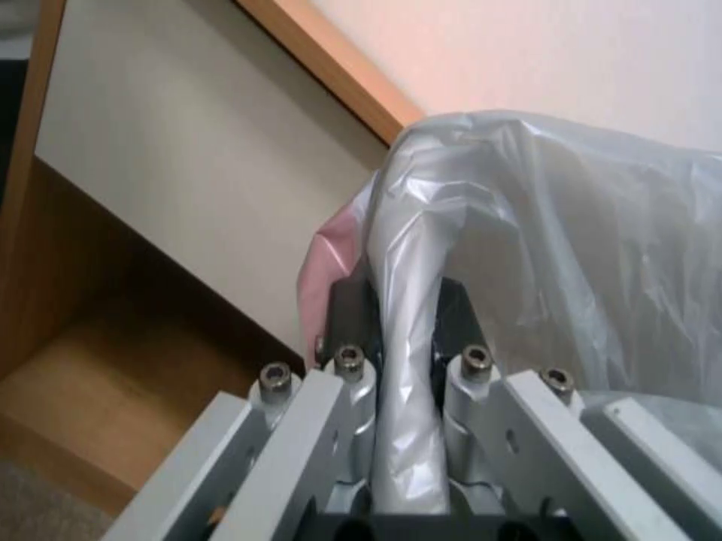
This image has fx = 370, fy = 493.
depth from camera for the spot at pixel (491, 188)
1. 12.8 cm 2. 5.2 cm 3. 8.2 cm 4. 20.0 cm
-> 1.
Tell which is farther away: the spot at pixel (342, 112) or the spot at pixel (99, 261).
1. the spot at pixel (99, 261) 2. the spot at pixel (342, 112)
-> 1.
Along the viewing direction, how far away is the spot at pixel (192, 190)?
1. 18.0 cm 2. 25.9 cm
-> 2.
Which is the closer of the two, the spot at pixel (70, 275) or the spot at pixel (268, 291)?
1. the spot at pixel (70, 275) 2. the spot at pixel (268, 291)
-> 2.
